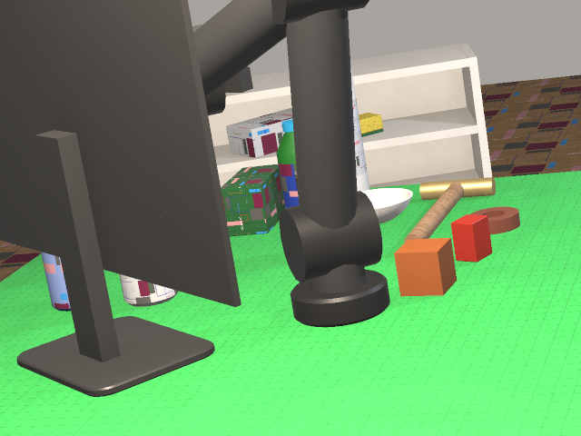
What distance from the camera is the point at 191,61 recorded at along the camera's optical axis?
58.56 inches

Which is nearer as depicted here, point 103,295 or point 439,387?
point 439,387

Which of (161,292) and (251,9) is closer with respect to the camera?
(251,9)

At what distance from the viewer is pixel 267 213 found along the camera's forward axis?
7.427 ft

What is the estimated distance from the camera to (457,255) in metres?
1.97

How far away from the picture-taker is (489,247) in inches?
77.82

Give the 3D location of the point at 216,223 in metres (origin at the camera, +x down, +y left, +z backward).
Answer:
(0.006, 0.075, -1.534)

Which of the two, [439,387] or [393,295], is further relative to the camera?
[393,295]

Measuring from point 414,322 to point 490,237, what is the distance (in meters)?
0.33

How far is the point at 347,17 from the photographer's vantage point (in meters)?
1.68

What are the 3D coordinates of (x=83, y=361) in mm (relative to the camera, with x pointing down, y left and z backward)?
(169, 245, -1796)

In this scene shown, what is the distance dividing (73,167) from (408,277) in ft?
1.42

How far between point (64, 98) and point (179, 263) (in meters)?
0.25

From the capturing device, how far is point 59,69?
67.68 inches

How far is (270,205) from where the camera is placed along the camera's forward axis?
228.4cm

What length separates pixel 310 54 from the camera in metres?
1.68

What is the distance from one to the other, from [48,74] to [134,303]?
1.257ft
